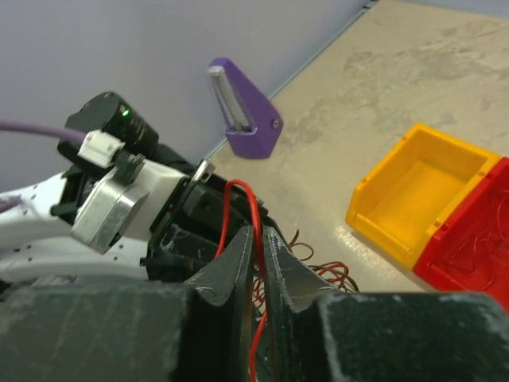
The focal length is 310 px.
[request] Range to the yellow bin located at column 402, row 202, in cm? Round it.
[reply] 49 cm.
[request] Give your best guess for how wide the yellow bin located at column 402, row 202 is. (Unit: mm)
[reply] 116 mm.
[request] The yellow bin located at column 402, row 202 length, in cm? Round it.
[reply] 18 cm.
